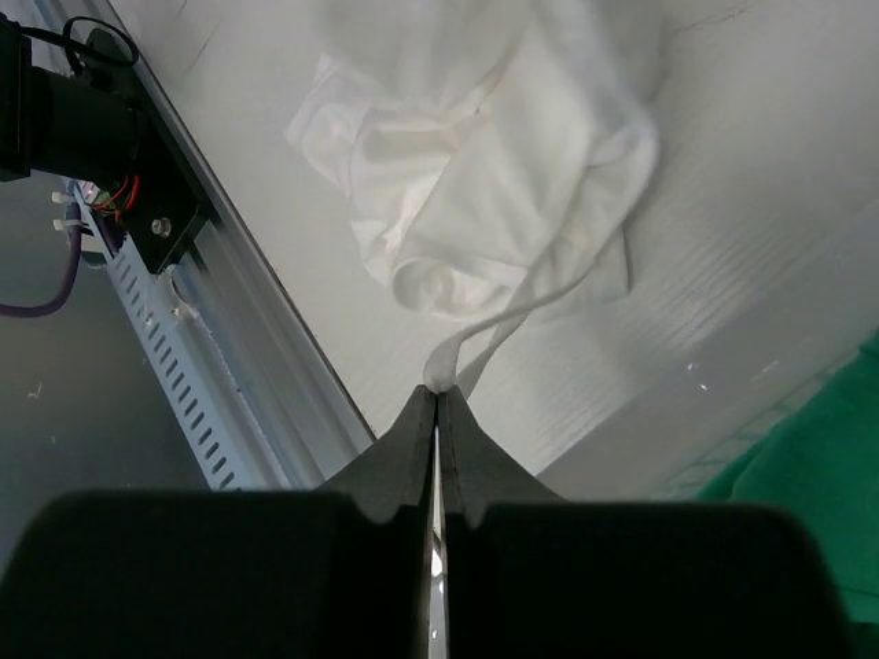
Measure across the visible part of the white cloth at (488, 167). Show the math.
Actual size ≈ 13.1 cm
Endpoints: (360, 245), (625, 84)
Size in pixels = √((625 - 360)² + (245 - 84)²) = 310 px
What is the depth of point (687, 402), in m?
0.112
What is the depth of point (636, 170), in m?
0.196
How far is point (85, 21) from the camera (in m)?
0.398
